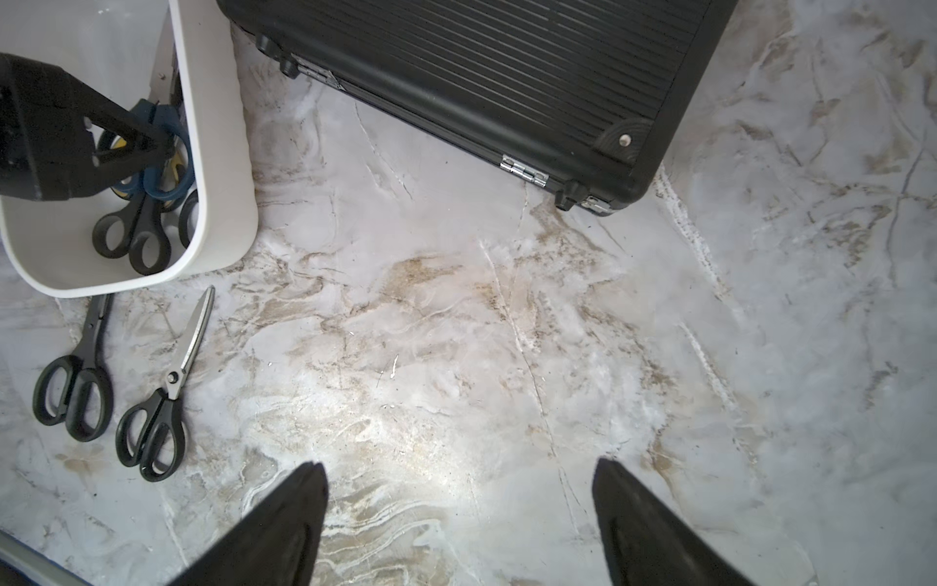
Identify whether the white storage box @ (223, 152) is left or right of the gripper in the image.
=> Left!
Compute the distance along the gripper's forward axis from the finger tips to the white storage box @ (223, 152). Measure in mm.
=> That'd be 184 millimetres.
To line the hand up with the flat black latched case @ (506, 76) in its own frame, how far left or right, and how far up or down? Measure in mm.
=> In gripper coordinates, pointing the fingers straight at the flat black latched case @ (506, 76) calls for a shift of 24 millimetres to the right and 107 millimetres up.
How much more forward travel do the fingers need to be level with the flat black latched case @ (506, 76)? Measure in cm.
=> 16 centimetres from the fingertips.
